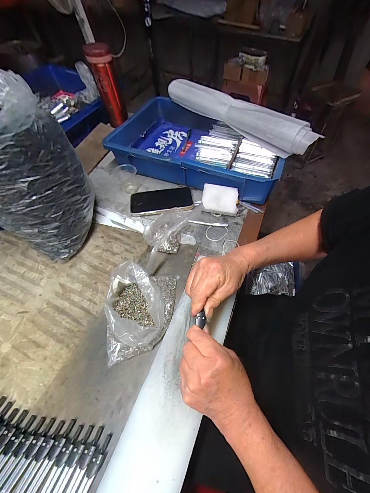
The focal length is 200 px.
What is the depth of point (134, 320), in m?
0.30
